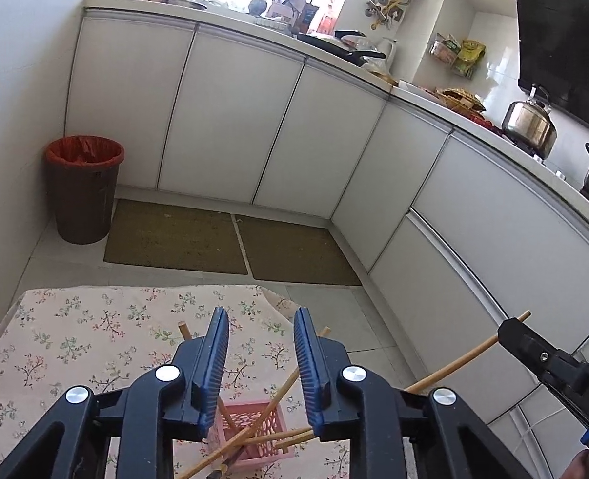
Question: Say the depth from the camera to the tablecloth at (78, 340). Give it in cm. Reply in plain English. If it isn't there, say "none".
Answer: 34.9 cm from the camera.

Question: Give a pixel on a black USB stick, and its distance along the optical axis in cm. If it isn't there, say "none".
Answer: none

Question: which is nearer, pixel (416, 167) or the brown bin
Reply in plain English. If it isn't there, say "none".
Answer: Looks like the brown bin.

